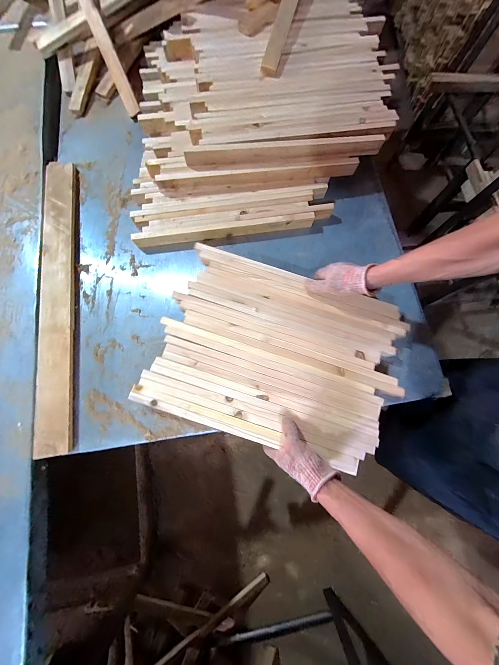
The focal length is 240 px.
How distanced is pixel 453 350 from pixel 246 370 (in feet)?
4.289

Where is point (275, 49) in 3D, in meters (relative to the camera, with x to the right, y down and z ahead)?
(0.066, -0.728, 0.620)

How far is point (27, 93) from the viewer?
699 millimetres

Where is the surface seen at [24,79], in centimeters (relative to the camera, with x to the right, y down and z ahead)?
(-65.1, -73.5, 69.8)

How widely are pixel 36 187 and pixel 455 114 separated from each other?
185.0 centimetres

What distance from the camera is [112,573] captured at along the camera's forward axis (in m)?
0.844

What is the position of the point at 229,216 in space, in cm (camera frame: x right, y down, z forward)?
(-5.1, -29.9, 62.2)

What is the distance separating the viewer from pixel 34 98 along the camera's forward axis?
2.294 ft

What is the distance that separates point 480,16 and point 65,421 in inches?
84.78

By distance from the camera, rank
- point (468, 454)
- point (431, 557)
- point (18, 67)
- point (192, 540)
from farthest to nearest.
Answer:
point (192, 540) → point (18, 67) → point (468, 454) → point (431, 557)

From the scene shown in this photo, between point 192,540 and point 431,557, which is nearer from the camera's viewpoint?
point 431,557

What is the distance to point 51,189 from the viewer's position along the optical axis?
64.0cm

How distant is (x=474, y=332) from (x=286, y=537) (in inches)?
53.34

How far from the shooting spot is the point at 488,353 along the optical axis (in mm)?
1212

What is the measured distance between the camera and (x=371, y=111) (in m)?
0.603

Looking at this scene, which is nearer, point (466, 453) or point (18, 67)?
point (466, 453)

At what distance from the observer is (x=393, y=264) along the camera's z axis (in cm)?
43.5

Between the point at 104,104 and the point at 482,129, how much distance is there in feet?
6.299

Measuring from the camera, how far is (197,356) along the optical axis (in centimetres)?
53.1

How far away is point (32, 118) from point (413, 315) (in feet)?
3.919

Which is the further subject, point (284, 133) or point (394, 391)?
point (284, 133)

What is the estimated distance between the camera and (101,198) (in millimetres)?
663

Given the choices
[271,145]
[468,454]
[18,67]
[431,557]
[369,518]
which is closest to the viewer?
[431,557]
